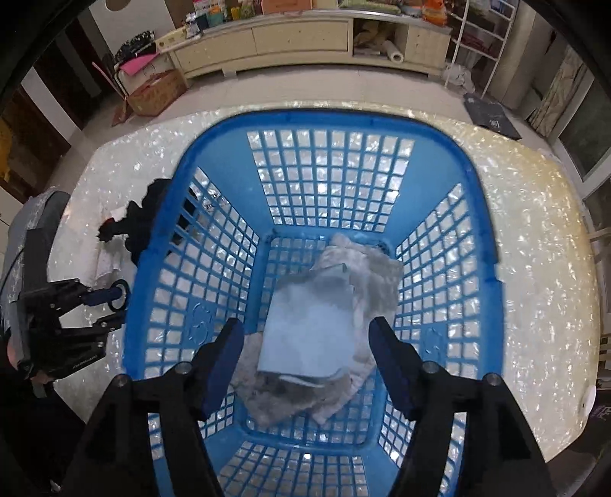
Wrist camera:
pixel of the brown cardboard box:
(156,92)
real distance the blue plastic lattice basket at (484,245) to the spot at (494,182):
26.7 centimeters.
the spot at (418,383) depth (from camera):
6.7 centimeters.
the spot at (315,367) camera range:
15.1 centimeters.
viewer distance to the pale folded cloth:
16.2 centimeters.
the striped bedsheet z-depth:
Not in view.
